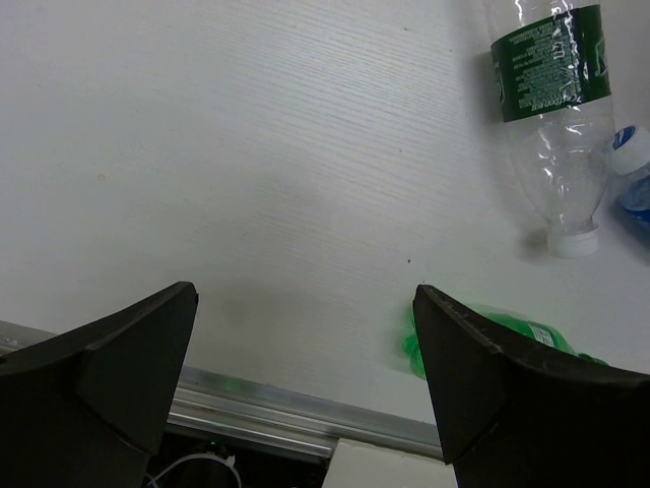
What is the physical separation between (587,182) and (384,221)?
0.14 m

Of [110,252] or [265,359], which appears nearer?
[110,252]

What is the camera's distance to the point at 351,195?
0.991ft

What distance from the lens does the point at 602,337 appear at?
340mm

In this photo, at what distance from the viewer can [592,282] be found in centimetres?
33.0

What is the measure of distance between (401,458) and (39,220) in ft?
1.14

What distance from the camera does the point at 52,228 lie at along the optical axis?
0.955ft

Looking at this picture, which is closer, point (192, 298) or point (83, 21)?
point (192, 298)

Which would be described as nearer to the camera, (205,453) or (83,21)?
(83,21)

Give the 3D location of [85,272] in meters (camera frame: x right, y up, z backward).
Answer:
(-0.175, -0.019, -0.299)

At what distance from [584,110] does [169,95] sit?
27.2 centimetres

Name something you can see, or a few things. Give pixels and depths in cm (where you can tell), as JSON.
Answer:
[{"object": "green bottle", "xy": [520, 326]}, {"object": "green-label bottle", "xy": [554, 92], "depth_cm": 24.2}]

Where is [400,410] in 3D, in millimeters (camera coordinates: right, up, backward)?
(71, -138, -339)

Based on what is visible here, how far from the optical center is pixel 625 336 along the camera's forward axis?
34.2 centimetres

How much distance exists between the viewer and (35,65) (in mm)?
270

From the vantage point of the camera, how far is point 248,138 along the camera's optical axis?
28.9 centimetres

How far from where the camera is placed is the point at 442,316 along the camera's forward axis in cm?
11.5

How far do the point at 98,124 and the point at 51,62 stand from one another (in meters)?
0.05
